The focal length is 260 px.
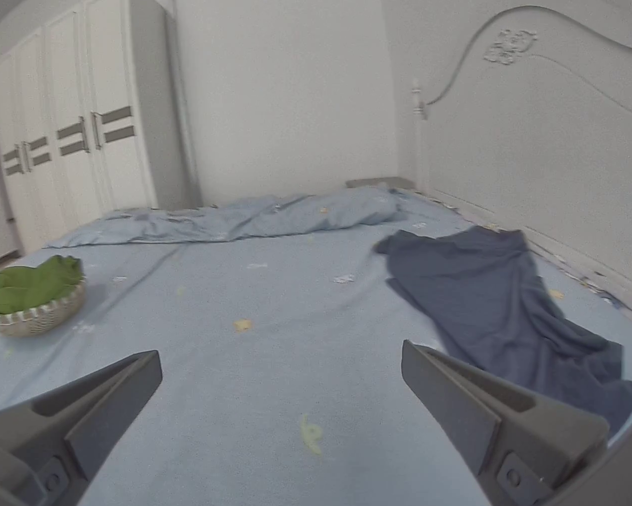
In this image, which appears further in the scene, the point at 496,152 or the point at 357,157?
the point at 357,157

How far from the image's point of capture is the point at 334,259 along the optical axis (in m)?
0.671

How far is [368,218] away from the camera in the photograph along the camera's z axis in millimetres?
896

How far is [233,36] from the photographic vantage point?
140.9cm

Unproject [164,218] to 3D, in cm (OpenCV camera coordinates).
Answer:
(-62.3, -13.4, 95.3)

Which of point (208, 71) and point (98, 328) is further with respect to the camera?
point (208, 71)

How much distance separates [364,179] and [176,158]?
136.7 centimetres

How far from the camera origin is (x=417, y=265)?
0.590 m

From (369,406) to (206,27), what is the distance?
224.8 centimetres

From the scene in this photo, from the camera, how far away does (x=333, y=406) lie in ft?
0.964

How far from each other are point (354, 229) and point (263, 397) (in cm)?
65.9

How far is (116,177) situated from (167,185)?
335mm

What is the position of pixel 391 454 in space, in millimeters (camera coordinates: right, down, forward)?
(83, 207, 233)

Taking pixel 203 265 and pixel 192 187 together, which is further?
pixel 192 187

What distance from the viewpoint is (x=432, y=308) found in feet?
1.432

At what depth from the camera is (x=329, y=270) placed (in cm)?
62.4

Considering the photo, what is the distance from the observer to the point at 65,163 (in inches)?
46.93

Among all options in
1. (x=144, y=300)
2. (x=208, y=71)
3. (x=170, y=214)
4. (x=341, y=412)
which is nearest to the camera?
(x=341, y=412)

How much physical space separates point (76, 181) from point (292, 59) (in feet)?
5.707

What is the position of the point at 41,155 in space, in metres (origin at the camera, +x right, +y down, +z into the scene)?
(-1.946, -0.660, 1.141)

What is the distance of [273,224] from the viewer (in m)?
0.888

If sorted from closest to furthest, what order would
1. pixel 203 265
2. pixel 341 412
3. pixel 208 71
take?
pixel 341 412, pixel 203 265, pixel 208 71

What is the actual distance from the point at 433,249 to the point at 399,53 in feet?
4.530
